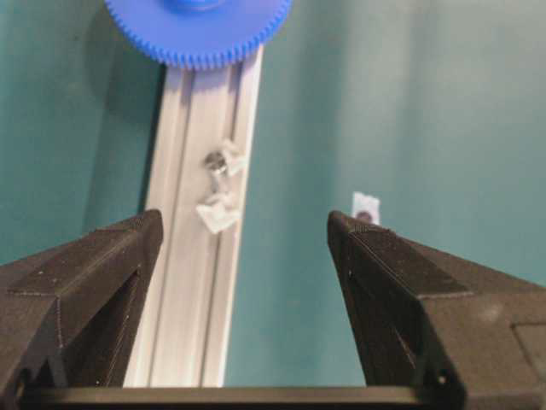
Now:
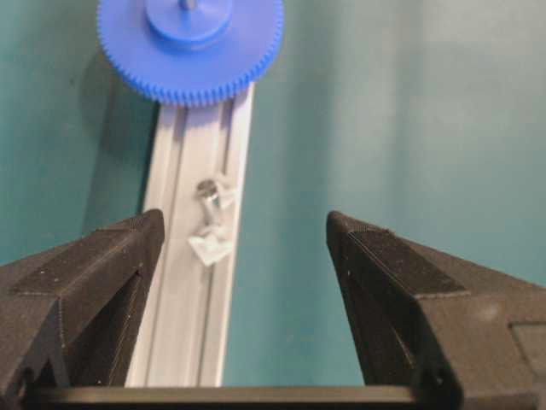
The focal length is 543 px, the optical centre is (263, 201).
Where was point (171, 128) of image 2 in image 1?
[178, 92]
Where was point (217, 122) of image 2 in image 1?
[225, 86]
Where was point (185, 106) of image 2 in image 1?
[192, 69]
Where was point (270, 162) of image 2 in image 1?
[278, 127]
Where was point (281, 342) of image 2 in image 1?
[286, 308]
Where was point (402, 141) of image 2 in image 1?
[413, 106]
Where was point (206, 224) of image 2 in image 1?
[214, 191]
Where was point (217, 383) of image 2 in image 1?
[224, 347]
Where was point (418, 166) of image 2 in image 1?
[429, 133]
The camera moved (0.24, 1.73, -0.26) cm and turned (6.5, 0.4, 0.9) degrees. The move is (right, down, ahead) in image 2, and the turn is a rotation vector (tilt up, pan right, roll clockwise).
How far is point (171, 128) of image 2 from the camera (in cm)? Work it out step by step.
Match in image 1: (178, 92)
Lens distortion: small
Without the rotation = (178, 92) rotated by (-6.5, -0.4, -0.9) degrees = (174, 156)
Disparity in y = 156 − 128 = 28 px
Pixels from centre = 156 − 201 = -45 px
Depth = (focal length × move down − pixels from centre × move ahead) / disparity = (543 × 1.73 − (-45) × (-0.26)) / 28 = (939.39 − 11.7) / 28 = 927.69 / 28 = 33.1 cm
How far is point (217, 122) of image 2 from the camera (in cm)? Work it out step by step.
Match in image 1: (225, 86)
Lens distortion: small
Without the rotation = (225, 86) rotated by (-6.5, -0.4, -0.9) degrees = (221, 150)
Disparity in y = 150 − 122 = 28 px
Pixels from centre = 150 − 201 = -51 px
Depth = (focal length × move down − pixels from centre × move ahead) / disparity = (543 × 1.73 − (-51) × (-0.26)) / 28 = (939.39 − 13.26) / 28 = 926.13 / 28 = 33.1 cm
